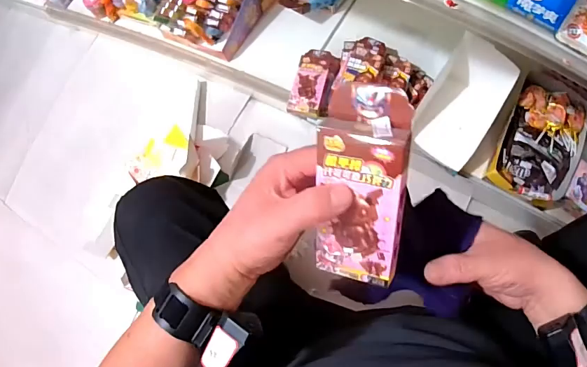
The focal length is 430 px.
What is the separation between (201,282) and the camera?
1.084 feet

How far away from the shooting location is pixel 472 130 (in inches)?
29.61

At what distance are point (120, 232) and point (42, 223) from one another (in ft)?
2.390

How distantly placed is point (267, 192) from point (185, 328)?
128 millimetres

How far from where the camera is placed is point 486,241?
1.155 feet

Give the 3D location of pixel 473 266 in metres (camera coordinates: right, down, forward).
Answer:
(0.150, 0.069, 0.335)

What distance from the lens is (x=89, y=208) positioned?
1.002 m

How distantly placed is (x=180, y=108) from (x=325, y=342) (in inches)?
30.56

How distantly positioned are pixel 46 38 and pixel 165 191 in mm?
1204

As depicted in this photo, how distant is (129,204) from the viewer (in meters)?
0.503

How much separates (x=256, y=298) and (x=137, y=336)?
175 mm

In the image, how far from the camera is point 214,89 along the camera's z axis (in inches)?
43.91

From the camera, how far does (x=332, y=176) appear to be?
299mm

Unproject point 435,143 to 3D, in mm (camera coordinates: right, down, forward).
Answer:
(274, -81, 806)

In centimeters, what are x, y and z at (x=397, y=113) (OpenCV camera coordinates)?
(6.7, -4.7, 27.6)

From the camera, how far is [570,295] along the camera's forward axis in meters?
0.314

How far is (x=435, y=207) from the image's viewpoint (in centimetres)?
38.0
